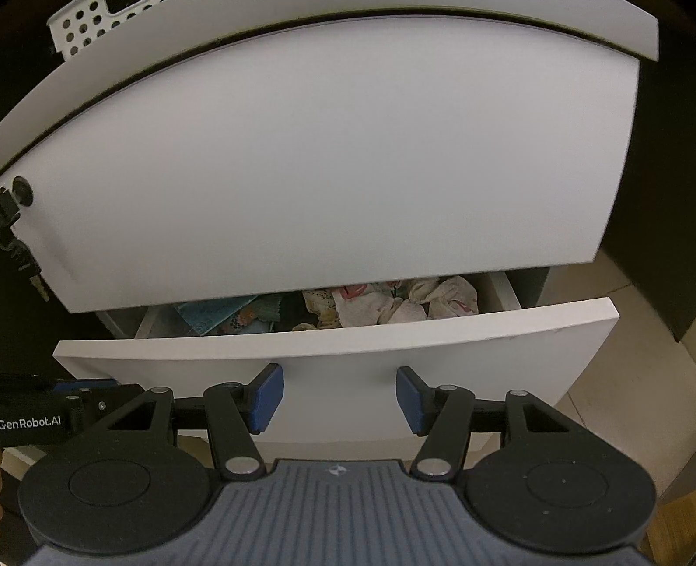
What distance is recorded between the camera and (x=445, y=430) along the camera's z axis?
0.073 metres

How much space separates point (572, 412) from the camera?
664mm

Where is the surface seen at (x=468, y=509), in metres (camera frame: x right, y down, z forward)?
(0.021, 0.038, 0.046)

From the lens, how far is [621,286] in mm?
889

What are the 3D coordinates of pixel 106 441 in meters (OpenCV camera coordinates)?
(-0.052, 0.034, 0.054)

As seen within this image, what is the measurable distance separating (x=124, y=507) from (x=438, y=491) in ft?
0.181

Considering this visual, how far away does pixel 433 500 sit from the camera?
48 millimetres

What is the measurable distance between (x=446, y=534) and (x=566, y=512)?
0.023 meters

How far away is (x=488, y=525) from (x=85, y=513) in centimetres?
6.7

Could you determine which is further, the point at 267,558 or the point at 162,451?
the point at 162,451

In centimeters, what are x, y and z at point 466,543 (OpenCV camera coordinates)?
(1.9, 3.9, 3.8)

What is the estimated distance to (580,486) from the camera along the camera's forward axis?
0.044m

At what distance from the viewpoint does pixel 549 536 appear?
3.5 cm

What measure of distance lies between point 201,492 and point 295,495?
1.7 centimetres

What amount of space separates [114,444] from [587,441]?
0.349ft

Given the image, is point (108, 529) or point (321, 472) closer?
point (108, 529)

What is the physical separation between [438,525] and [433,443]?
0.025 m

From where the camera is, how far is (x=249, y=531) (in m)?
0.040

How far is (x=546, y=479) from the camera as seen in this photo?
0.159ft

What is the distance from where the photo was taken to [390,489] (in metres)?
0.052
